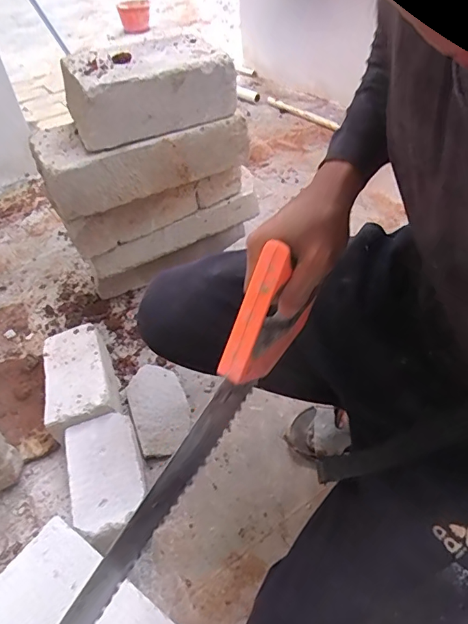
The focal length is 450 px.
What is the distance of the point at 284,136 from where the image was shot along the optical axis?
5.961 ft

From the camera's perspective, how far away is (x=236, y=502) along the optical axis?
28.25 inches

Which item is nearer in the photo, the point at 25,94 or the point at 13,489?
the point at 13,489

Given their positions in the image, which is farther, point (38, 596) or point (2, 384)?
point (2, 384)

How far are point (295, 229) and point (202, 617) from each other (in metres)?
0.540

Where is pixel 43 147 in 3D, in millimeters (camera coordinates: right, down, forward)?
(-341, -294, 811)

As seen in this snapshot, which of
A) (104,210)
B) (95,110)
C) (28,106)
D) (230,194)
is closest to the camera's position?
(95,110)

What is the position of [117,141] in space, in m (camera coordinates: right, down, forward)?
(-0.198, -0.291, 0.773)

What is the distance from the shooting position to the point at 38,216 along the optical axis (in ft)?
4.638

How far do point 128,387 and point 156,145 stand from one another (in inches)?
17.75

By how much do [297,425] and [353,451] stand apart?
0.104 m

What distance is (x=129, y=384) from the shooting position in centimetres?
86.2

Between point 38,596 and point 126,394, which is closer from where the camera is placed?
point 38,596

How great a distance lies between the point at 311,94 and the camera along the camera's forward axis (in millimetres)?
2114

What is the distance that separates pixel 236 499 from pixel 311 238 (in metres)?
0.510

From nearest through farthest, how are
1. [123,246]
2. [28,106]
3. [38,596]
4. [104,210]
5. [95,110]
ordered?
1. [38,596]
2. [95,110]
3. [104,210]
4. [123,246]
5. [28,106]

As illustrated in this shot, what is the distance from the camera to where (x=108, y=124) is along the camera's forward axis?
2.454 ft

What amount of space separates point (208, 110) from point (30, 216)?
83.2 cm

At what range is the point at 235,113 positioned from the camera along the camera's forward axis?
876 millimetres

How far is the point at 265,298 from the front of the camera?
1.189ft

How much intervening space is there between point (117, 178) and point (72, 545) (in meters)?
0.596

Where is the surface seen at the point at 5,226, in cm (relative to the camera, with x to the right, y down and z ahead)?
(-69.2, -25.9, 137.4)

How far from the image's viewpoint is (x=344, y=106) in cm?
195.3
